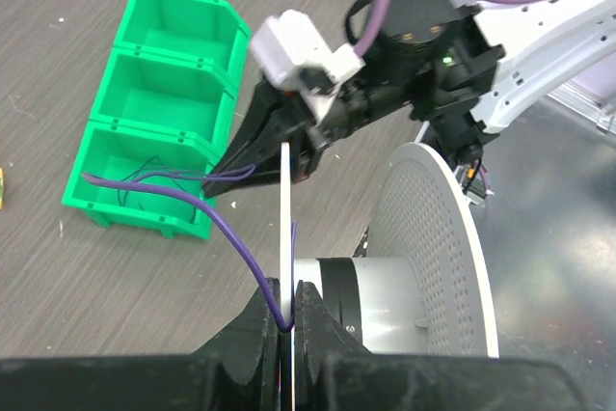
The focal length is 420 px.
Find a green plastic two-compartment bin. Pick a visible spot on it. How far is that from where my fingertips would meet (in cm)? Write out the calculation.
Where the fingertips would meet: at (285, 284), depth ~ 14.9 cm
Green plastic two-compartment bin: at (163, 111), depth ~ 64.9 cm
Forward = object depth - fingertip depth = 64.9 - 14.9 = 50.0 cm
Right of the fingertips ~ -19.8 cm
Down from the fingertips ~ -20.9 cm
Straight-line distance = sqrt(forward**2 + right**2 + down**2) = sqrt(50.0**2 + (-19.8)**2 + (-20.9)**2) = 57.7 cm
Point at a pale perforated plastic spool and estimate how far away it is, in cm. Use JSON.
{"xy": [420, 229], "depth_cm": 18.0}
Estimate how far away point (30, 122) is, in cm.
61.5
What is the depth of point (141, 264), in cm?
58.0
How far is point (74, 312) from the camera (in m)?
0.549
